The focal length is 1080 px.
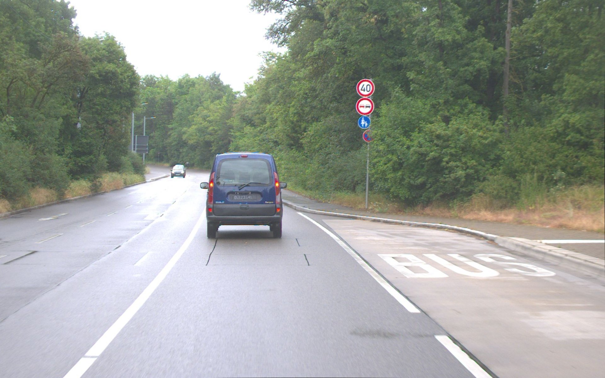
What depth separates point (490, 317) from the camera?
11.1 metres

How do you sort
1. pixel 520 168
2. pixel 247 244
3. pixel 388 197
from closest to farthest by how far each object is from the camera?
pixel 247 244
pixel 520 168
pixel 388 197

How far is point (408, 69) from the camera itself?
123ft

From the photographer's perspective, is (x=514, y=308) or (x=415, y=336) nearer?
(x=415, y=336)

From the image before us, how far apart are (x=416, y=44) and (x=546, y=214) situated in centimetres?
1132

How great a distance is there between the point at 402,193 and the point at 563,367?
84.8 feet

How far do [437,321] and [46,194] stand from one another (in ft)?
101

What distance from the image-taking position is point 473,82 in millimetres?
33943

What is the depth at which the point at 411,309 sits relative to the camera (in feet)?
38.8

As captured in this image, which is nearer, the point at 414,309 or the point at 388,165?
the point at 414,309

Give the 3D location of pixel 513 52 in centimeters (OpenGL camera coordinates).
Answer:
(666, 411, -3370)

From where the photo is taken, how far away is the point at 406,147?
3261cm

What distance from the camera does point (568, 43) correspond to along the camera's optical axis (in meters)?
30.8

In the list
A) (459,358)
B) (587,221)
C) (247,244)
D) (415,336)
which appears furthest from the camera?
(587,221)

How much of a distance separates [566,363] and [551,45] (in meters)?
28.4

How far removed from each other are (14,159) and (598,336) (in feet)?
88.1

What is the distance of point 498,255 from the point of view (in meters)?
18.8

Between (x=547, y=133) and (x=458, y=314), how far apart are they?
20.4m

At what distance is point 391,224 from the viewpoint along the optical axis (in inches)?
1111

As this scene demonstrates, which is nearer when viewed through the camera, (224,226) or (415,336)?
(415,336)

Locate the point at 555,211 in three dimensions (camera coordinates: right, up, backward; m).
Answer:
(6.61, -0.69, -27.94)

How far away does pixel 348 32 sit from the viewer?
42.7m

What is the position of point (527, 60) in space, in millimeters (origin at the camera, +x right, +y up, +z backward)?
(7677, 4183, -36477)
